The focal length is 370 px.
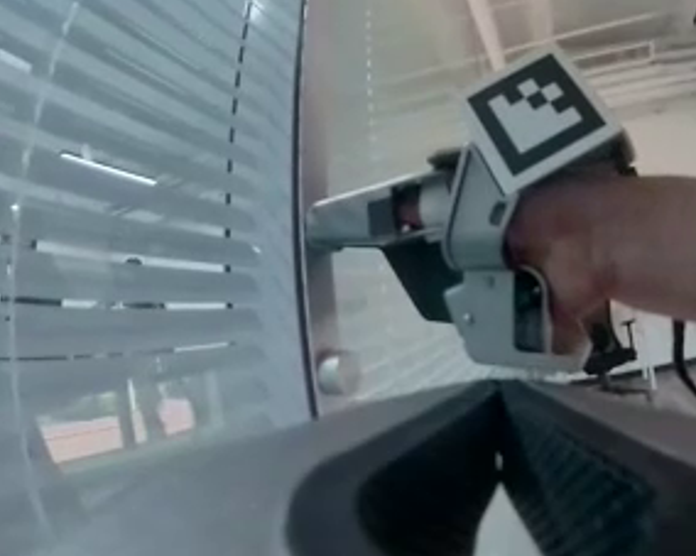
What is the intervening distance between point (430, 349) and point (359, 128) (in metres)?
0.291

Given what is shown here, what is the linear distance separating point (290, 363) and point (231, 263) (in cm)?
8.1

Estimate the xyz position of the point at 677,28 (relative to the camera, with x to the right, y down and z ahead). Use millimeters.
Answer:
(2885, -2242, 1954)

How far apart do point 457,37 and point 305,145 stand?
943 mm

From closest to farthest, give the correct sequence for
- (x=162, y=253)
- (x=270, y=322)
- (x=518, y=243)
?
(x=518, y=243) → (x=162, y=253) → (x=270, y=322)

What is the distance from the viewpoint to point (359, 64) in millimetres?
399

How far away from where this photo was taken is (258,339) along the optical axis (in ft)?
0.831

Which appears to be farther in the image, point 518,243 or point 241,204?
point 241,204

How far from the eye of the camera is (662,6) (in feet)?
5.917

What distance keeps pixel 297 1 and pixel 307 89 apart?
0.092 m

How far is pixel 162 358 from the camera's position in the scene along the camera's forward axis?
0.199m

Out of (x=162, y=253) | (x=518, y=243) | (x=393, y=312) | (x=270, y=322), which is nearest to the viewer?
(x=518, y=243)

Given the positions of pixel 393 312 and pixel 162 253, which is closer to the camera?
pixel 162 253

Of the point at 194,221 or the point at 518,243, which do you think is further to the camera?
the point at 194,221

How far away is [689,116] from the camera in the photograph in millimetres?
2201

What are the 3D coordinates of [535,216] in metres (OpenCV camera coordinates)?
(0.086, -0.027, 0.154)

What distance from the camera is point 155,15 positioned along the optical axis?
18.8cm

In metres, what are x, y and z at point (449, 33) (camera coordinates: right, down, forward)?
(0.246, -0.675, 0.853)

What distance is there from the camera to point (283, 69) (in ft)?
0.937

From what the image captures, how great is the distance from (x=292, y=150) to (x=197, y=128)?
88mm

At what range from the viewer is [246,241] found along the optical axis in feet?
0.831

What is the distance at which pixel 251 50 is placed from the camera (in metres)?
0.255

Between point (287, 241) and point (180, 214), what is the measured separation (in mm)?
88
